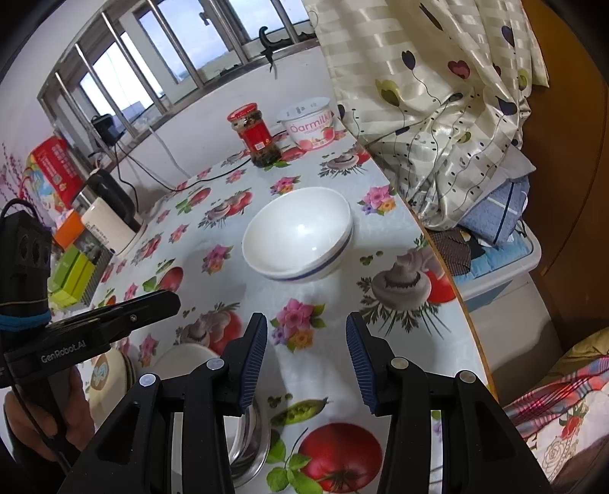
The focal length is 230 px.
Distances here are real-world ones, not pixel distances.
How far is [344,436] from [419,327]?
11.1 centimetres

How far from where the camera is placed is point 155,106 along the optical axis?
50.0 centimetres

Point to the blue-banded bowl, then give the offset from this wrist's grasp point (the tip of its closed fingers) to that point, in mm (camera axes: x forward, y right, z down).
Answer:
[299,239], offset (130, -6, -57)

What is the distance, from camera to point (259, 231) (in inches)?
9.75

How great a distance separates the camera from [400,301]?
198 mm

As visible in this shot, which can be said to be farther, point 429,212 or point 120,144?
point 120,144

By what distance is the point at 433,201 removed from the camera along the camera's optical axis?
43.5 centimetres

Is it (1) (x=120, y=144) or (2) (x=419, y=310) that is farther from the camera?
(1) (x=120, y=144)

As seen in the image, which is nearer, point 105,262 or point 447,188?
point 447,188

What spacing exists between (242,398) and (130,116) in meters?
0.857

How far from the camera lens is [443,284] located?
18.3 cm

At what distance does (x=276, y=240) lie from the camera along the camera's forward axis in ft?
0.834

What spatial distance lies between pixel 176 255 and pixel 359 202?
1.091 ft

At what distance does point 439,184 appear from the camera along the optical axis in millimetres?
399

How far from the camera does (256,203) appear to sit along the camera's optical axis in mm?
386

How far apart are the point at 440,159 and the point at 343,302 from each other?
37.0 centimetres

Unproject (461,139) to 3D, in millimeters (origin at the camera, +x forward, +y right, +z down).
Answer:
(328, 300, -227)

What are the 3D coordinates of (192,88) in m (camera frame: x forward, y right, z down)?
(0.508, -0.336, -0.515)

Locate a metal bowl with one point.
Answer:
[253,437]
